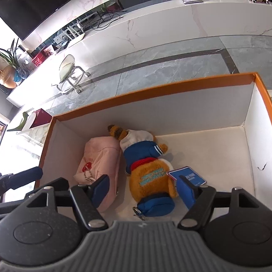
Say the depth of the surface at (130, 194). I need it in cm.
23 centimetres
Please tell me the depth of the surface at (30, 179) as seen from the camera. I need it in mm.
167 millimetres
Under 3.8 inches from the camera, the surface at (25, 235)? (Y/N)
Y
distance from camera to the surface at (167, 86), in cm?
16 centimetres
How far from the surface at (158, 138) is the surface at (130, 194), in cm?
10 centimetres
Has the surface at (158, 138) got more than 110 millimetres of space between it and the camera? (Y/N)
Y
